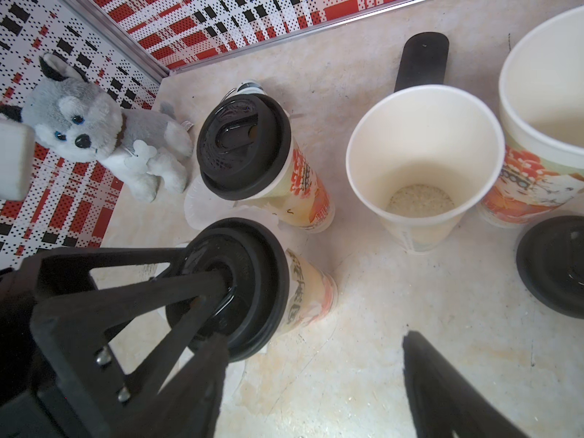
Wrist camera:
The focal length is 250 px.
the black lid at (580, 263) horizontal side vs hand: right
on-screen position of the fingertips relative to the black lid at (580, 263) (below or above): below
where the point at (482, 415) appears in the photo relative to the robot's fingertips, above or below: below
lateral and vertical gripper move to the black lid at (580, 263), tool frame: right by 245 millimeters, down by 50 millimeters
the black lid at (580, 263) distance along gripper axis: 122 millimeters
